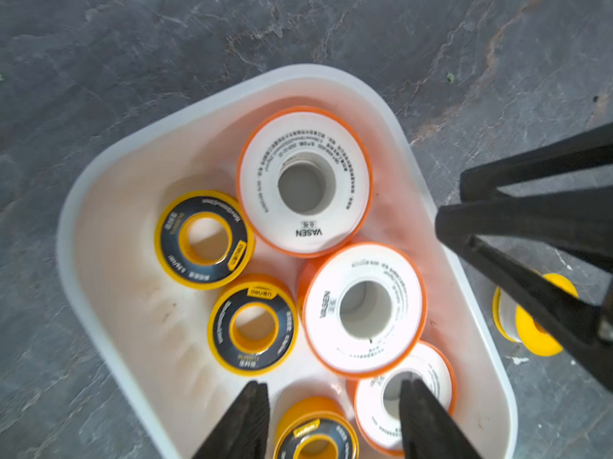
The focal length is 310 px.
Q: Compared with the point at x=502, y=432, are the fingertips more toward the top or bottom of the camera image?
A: The fingertips are nearer the top of the camera image than the point at x=502, y=432.
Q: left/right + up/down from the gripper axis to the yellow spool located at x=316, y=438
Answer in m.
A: To line the gripper up with the yellow spool located at x=316, y=438 in its own frame, it should move 0.011 m to the left and 0.115 m down.
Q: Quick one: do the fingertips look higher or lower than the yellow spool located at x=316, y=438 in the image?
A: The fingertips are higher in the image.
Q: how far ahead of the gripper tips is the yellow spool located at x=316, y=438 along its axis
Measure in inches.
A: 2.1 in or so.
